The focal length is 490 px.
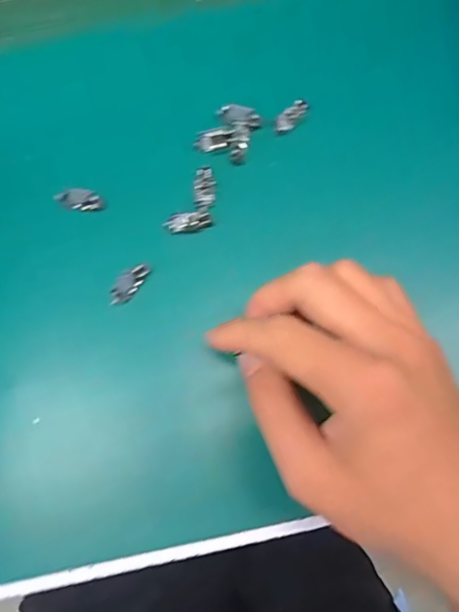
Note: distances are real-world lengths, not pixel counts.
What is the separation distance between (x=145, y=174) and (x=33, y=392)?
192 mm

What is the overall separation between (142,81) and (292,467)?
298 millimetres

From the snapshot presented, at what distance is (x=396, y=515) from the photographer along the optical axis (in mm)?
183

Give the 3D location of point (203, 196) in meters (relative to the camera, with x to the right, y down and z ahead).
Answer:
(-0.015, -0.062, 0.273)

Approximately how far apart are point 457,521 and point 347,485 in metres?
0.044

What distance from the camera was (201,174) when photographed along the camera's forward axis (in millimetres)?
274

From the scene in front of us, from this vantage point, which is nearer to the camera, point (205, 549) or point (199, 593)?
point (205, 549)

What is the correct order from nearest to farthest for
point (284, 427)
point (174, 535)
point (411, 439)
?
point (411, 439) < point (284, 427) < point (174, 535)

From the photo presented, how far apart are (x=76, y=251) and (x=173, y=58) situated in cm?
16.3

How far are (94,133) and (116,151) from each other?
0.021 meters

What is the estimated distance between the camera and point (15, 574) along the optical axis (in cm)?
34.8

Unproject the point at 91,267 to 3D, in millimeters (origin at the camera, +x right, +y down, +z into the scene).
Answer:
(-111, -31, 392)

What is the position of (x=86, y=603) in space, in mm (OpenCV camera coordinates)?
(-97, 202, 329)

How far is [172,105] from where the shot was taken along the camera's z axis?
1.225 feet

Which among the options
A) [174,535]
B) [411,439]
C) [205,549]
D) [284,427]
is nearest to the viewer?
[411,439]

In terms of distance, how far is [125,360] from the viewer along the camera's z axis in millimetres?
416

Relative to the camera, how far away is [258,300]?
22.6 centimetres

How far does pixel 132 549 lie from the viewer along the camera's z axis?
1.340 feet

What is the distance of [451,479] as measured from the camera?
180mm

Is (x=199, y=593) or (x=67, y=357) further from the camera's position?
(x=67, y=357)

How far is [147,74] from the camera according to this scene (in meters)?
0.359

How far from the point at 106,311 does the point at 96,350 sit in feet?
0.112

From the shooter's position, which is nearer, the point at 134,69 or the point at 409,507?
the point at 409,507
